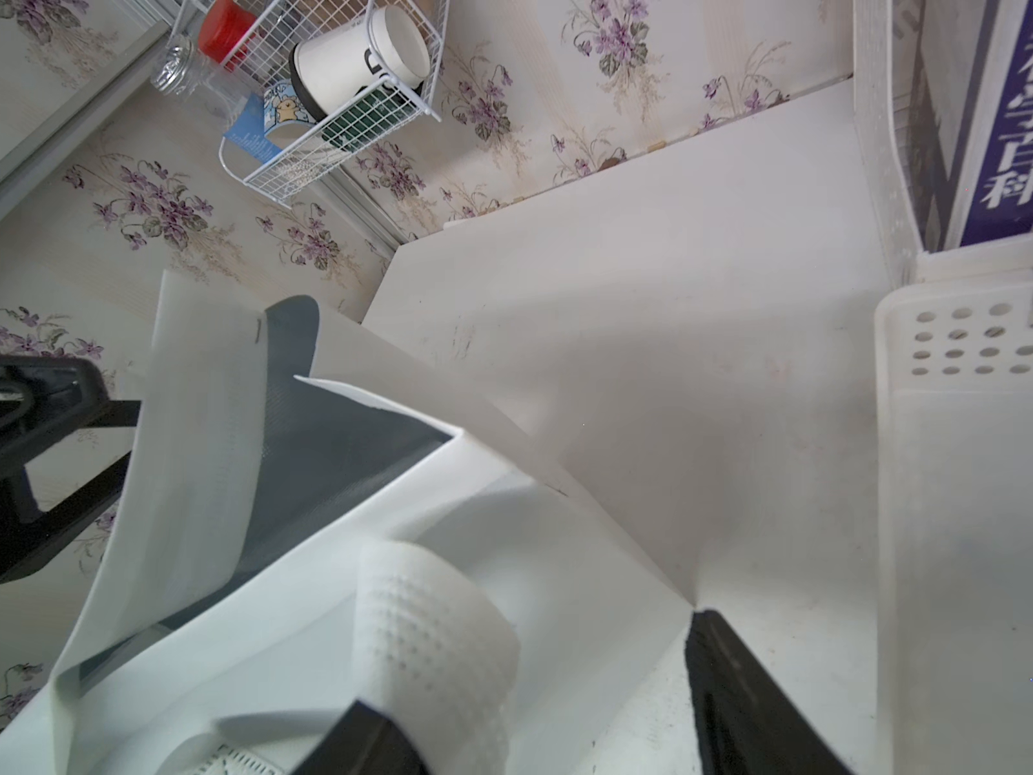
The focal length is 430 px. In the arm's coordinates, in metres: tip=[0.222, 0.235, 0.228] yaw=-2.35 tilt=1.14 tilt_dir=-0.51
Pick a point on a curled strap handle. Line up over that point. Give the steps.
Curled strap handle: at (435, 624)
Spot straight below the gripper: (565, 632)
Error right in the picture ≈ -0.008 m
Error up in the picture ≈ -0.002 m
Picture right, in the arm's axes = (cos(yaw), sin(yaw)) = (cos(-2.35), sin(-2.35)) = (-0.703, -0.711)
Picture up, in the arm's axes = (-sin(yaw), cos(yaw)) = (0.711, -0.703)
Move = error right × picture right + error up × picture up = -0.008 × (-0.703, -0.711) + (-0.002) × (0.711, -0.703) = (0.004, 0.007) m
Goal = tip + move = (0.222, 0.235) + (0.004, 0.007) = (0.226, 0.242) m
Length of the move = √(0.004² + 0.007²) = 0.008 m
Lined up before moving (within 0.02 m)? 0.008 < 0.02, so yes
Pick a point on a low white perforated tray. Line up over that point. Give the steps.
Low white perforated tray: at (1011, 348)
Spot straight below the gripper: (565, 632)
Error right in the picture ≈ 0.174 m
Error up in the picture ≈ 0.142 m
Picture right, in the arm's axes = (cos(yaw), sin(yaw)) = (cos(-2.35), sin(-2.35)) = (-0.703, -0.711)
Picture up, in the arm's axes = (-sin(yaw), cos(yaw)) = (0.711, -0.703)
Move = error right × picture right + error up × picture up = 0.174 × (-0.703, -0.711) + 0.142 × (0.711, -0.703) = (-0.021, -0.224) m
Goal = tip + move = (0.222, 0.235) + (-0.021, -0.224) = (0.201, 0.011) m
Length of the move = √((-0.021)² + (-0.224)²) = 0.225 m
Lined up before moving (within 0.02 m)? 0.225 ≥ 0.02, so no
